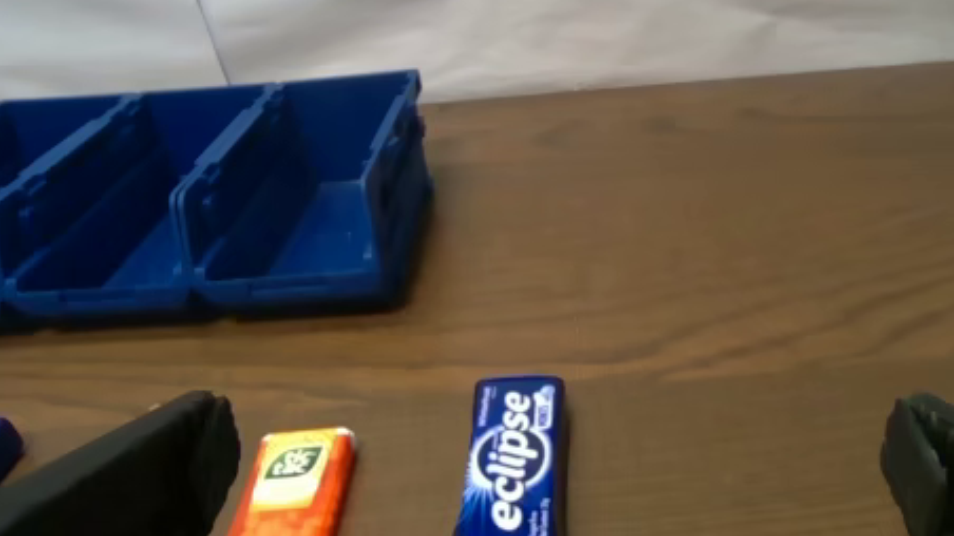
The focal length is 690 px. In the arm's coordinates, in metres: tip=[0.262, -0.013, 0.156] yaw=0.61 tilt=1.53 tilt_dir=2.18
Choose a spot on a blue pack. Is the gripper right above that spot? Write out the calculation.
Blue pack: at (511, 461)
Where the gripper would land: below the picture
Offset right in the picture ≈ -0.036 m
Offset up in the picture ≈ 0.100 m
Picture right, in the arm's axes = (cos(yaw), sin(yaw)) = (cos(0.61), sin(0.61)) = (0.820, 0.573)
Picture up, in the arm's axes = (-sin(yaw), cos(yaw)) = (-0.573, 0.820)
Move = offset right × picture right + offset up × picture up = -0.036 × (0.820, 0.573) + 0.100 × (-0.573, 0.820) = (-0.087, 0.061) m
New position = tip + move = (0.262, -0.013) + (-0.087, 0.061) = (0.175, 0.048) m
Length of the move = √((-0.087)² + 0.061²) = 0.106 m
Lined up (within 0.02 m)? 0.106 ≥ 0.02, so no
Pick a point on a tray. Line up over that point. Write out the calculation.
Tray: at (176, 207)
Where the gripper would land: below the picture
Offset right in the picture ≈ -0.207 m
Offset up in the picture ≈ 0.212 m
Picture right, in the arm's axes = (cos(yaw), sin(yaw)) = (cos(0.61), sin(0.61)) = (0.820, 0.573)
Picture up, in the arm's axes = (-sin(yaw), cos(yaw)) = (-0.573, 0.820)
Move = offset right × picture right + offset up × picture up = -0.207 × (0.820, 0.573) + 0.212 × (-0.573, 0.820) = (-0.291, 0.055) m
New position = tip + move = (0.262, -0.013) + (-0.291, 0.055) = (-0.029, 0.042) m
Length of the move = √((-0.291)² + 0.055²) = 0.296 m
Lined up already (within 0.02 m)? 0.296 ≥ 0.02, so no
